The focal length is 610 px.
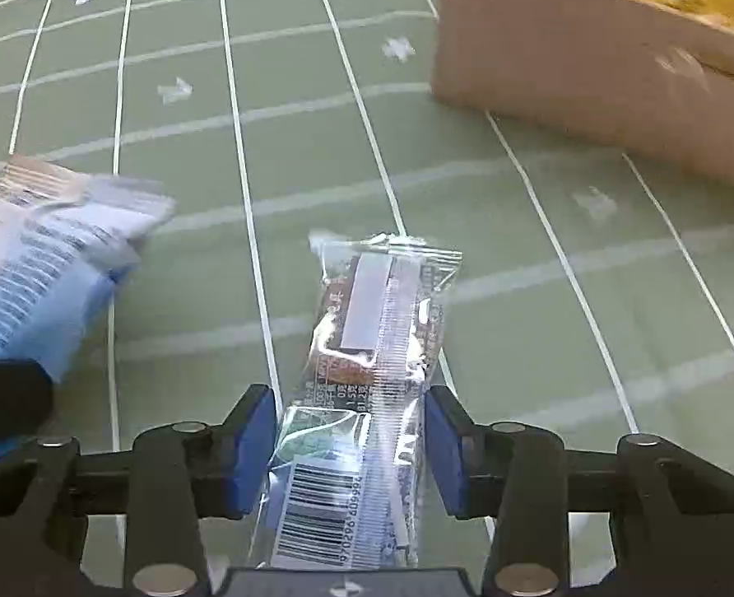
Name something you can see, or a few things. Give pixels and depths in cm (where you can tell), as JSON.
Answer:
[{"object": "pink open box", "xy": [651, 85], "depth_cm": 19.8}, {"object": "clear-wrapped snack bar", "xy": [371, 359]}]

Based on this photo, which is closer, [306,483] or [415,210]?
[306,483]

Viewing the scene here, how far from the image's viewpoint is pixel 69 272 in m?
0.140

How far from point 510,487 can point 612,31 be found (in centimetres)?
17.2

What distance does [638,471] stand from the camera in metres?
0.080

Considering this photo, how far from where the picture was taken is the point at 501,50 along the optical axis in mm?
209

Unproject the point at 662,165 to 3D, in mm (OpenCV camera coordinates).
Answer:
(121, -52, 226)

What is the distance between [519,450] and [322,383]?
6.1cm

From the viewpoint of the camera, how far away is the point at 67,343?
14.0 centimetres

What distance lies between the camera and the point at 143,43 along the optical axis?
0.260m

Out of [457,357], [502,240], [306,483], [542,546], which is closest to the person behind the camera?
[542,546]

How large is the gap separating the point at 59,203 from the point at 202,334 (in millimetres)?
61

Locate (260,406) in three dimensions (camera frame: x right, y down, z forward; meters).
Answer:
(-0.021, 0.021, 0.117)

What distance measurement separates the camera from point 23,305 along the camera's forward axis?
13.6cm

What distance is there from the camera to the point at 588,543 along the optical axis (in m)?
0.153

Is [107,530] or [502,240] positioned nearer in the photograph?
[107,530]

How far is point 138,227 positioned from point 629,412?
0.498 feet

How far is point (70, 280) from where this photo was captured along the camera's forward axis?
0.458 ft
